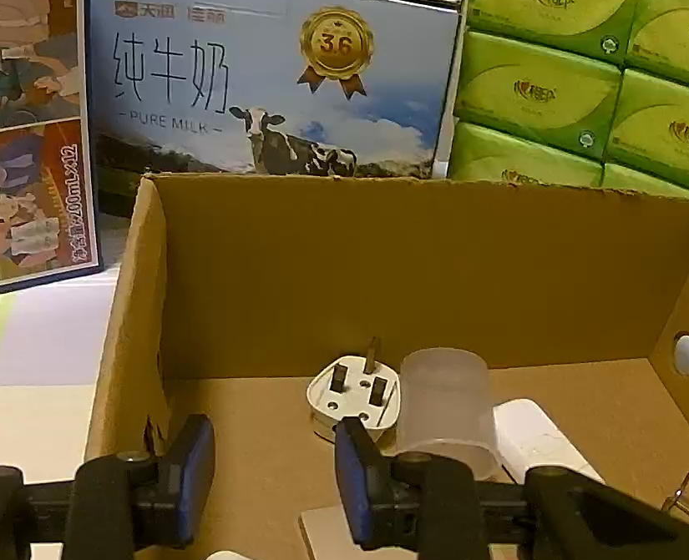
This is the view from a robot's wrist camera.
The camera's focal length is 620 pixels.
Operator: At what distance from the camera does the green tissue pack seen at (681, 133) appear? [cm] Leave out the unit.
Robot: 43
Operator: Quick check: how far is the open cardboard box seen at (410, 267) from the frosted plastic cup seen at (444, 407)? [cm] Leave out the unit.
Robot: 8
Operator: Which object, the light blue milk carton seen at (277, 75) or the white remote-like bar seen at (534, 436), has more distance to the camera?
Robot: light blue milk carton
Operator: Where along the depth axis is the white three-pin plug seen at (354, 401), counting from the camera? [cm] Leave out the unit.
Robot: 32
